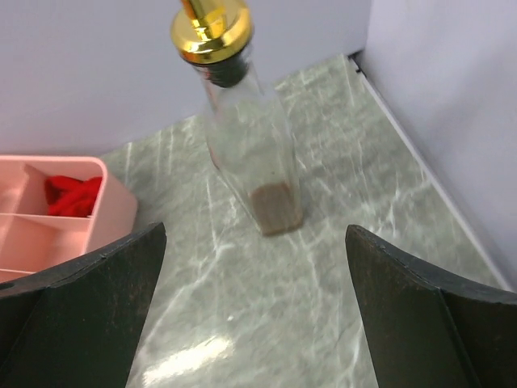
[INFO] the gold cap @ [212, 31] horizontal side vs hand: left
[INFO] the gold cap @ [212, 31] distance to camera: 5.1 inches
[INFO] the pink tray @ [113, 210] left/right from fingers: left: 6.3 inches
[INFO] the pink tray @ [113, 210] approach depth from the gripper tips: 4.8 inches
